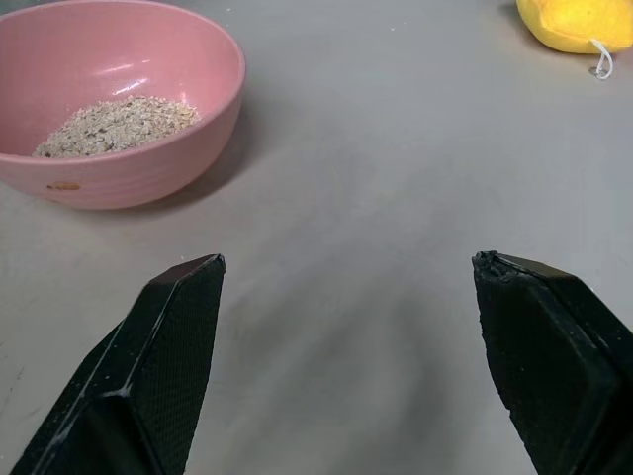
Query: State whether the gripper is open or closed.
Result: The gripper is open.
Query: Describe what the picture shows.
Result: Two dark gripper fingers reach over a grey surface, with a pink bowl holding some pale, grainy material at the upper left and part of a yellow object with a white loop at the upper right.
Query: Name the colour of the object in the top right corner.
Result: The object in the top right corner is yellow.
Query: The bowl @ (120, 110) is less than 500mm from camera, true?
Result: yes
